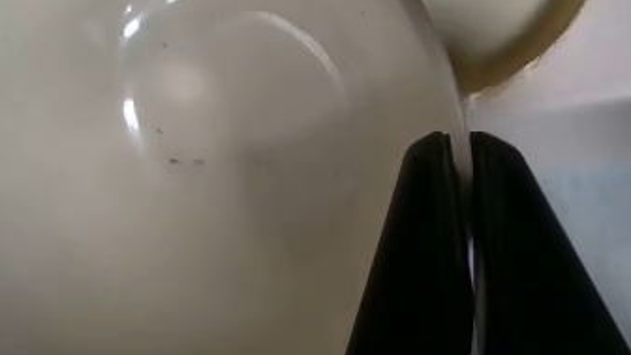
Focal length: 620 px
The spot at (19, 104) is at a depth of 0.197 meters.
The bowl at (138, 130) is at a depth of 0.209 meters.
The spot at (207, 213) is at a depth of 0.208 meters.
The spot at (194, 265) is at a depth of 0.206 meters.
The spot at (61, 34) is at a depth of 0.194 meters.
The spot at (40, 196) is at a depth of 0.201 meters.
